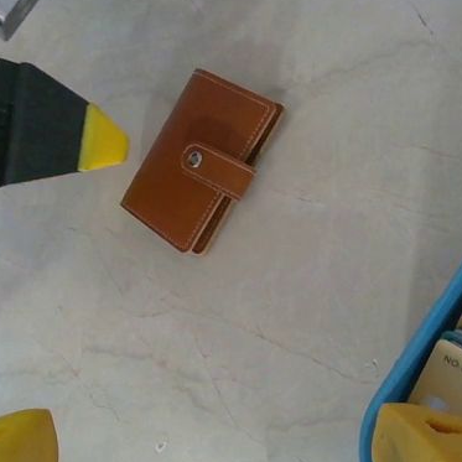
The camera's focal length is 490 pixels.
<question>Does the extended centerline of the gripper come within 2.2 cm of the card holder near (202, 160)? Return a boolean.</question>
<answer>True</answer>
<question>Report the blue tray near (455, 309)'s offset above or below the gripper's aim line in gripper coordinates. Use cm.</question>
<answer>3.5 cm down.</answer>
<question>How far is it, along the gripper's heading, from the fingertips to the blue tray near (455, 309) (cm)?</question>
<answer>Approx. 9.7 cm.</answer>
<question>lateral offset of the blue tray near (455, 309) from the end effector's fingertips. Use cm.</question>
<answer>9.8 cm right.</answer>
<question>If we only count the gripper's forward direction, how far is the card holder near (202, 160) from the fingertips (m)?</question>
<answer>Approx. 0.220 m.</answer>
